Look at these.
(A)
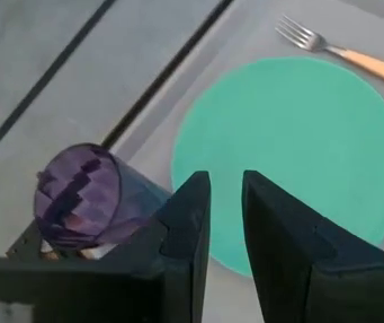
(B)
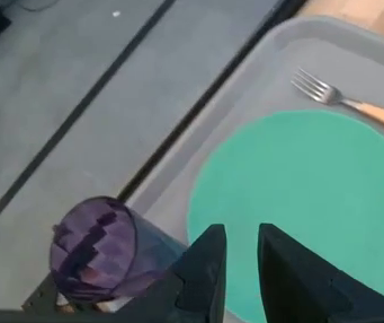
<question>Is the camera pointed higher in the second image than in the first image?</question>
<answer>yes</answer>
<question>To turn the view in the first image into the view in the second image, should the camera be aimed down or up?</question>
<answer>up</answer>
